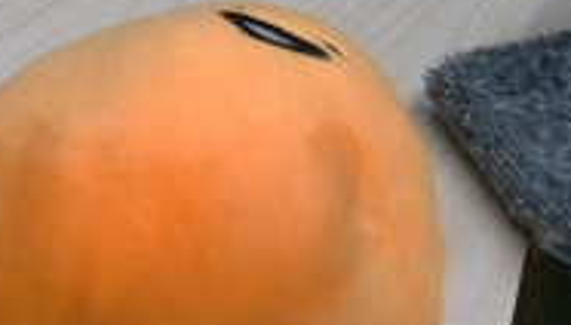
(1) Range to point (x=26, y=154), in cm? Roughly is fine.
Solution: around 12 cm
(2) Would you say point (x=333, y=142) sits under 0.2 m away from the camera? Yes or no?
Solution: yes
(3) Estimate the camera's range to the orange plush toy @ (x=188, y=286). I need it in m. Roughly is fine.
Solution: around 0.11 m
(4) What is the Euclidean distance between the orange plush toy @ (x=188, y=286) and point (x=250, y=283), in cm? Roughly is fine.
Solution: around 1 cm
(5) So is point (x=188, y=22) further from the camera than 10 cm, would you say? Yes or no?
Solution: yes
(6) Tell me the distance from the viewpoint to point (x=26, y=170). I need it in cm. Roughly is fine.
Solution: around 12 cm
